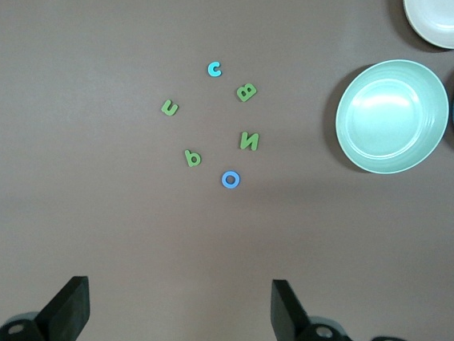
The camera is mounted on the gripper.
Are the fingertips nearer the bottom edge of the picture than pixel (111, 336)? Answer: No
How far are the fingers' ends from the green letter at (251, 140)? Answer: Roughly 17.5 inches
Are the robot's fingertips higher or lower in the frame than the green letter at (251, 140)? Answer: Lower
